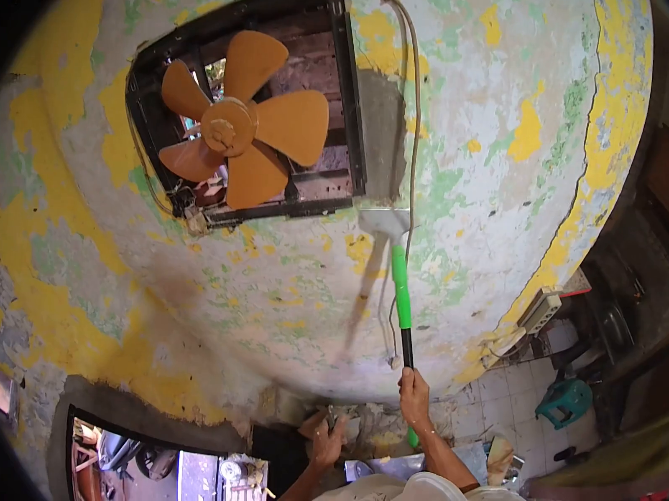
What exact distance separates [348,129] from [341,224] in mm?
196

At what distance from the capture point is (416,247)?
1.755ft

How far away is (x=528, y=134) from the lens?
1.034ft

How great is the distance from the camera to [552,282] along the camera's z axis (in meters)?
0.58

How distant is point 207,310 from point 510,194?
0.90 meters

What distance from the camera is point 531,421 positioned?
1.39m

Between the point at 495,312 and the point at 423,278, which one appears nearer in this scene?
the point at 423,278

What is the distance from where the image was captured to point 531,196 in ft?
1.33

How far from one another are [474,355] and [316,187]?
1.05m

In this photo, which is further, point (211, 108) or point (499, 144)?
point (499, 144)

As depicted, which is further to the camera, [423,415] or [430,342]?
[430,342]

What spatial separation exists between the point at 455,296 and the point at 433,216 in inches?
12.32

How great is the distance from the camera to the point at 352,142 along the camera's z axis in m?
0.36

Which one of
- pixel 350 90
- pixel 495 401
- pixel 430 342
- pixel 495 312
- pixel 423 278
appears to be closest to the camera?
pixel 350 90

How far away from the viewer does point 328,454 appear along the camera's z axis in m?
0.44

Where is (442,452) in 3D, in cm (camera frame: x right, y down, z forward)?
(21.1, 41.4, 37.1)

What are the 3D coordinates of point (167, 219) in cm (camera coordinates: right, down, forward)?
(-37.9, -7.1, 49.2)

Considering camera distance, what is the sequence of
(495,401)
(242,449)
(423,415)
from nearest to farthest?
(423,415) → (242,449) → (495,401)

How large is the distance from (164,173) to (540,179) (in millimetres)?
731

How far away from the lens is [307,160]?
0.36m

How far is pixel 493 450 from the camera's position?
132.8 cm

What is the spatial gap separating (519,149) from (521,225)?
0.20 meters

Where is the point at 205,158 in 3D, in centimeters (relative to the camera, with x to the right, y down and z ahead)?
(-23.0, -16.1, 39.3)
